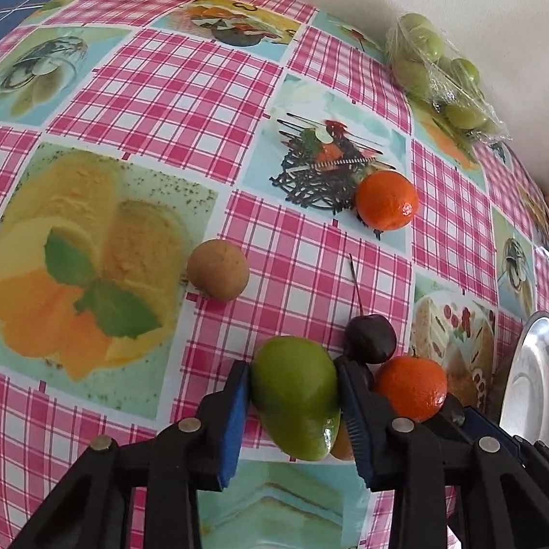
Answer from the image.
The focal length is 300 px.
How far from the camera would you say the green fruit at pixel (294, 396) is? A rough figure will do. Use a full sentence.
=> In camera coordinates, the green fruit at pixel (294, 396) has a depth of 4 inches.
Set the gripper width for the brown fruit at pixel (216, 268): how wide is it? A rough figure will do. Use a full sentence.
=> The real width of the brown fruit at pixel (216, 268) is roughly 1 inch.
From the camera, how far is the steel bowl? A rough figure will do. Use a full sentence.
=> From where the picture was taken, the steel bowl is about 9 inches away.
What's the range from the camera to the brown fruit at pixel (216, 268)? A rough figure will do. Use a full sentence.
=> Relative to the camera, the brown fruit at pixel (216, 268) sits at a depth of 4 inches.
